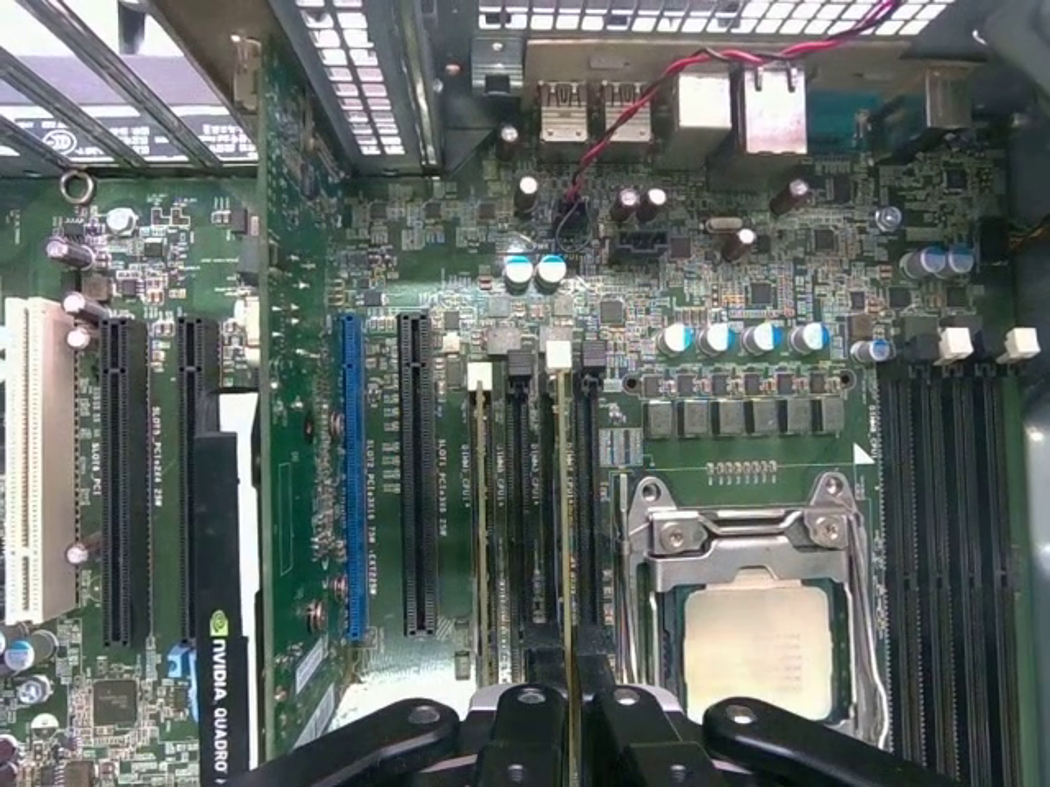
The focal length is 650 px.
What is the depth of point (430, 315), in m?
0.190
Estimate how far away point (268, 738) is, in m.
0.116
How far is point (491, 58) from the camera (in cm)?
16.4
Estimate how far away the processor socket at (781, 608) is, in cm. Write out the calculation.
Actual size ≈ 7.4 cm
Edge pixels: (623, 612), (874, 607)
Size in the image = √((874 − 623)² + (612 − 607)²) = 251 px
Depth = focal length × actual size / size in the image = 650 × 7.4 / 251 = 19.2 cm
